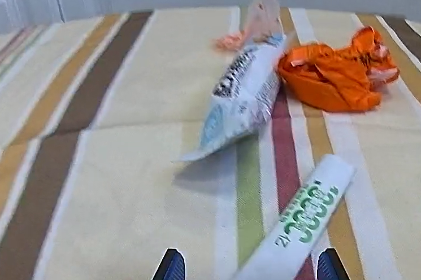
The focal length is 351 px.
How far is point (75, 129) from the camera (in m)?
0.208
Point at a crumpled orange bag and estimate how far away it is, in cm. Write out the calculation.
Position in the image: (336, 73)
Edges: (330, 46), (350, 113)
Size in pixels = √((350 − 330)² + (113 − 46)²) = 70 px
Physical size ≈ 4.4 cm
Distance from the camera = focal length × physical size ÷ size in pixels = 351 × 4.4 ÷ 70 = 22.1 cm
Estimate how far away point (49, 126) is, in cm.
21.1
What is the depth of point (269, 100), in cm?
20.5
